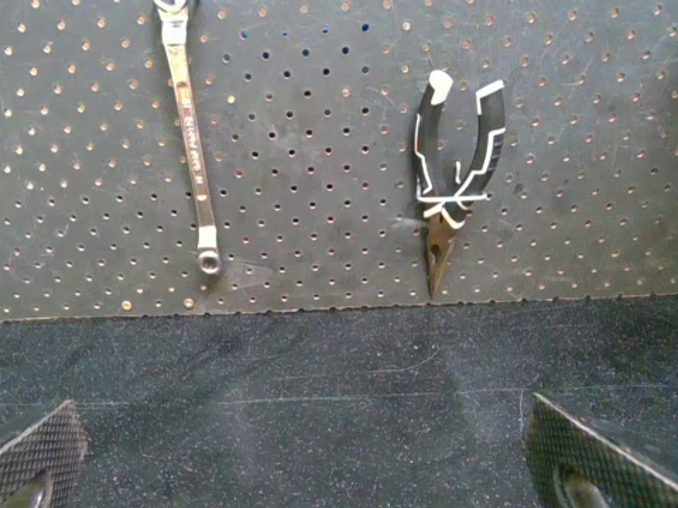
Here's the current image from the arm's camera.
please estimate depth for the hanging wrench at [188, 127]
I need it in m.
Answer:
Maybe 0.293 metres.
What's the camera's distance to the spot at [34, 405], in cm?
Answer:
I'd estimate 28.6 centimetres.
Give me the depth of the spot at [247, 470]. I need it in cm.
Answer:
The camera is 25.2 centimetres from the spot at [247, 470].
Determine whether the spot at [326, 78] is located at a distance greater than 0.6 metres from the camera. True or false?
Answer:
False.
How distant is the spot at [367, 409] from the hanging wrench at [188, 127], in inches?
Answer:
They're about 8.5 inches apart.
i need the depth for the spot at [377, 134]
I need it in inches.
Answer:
Roughly 12.8 inches.
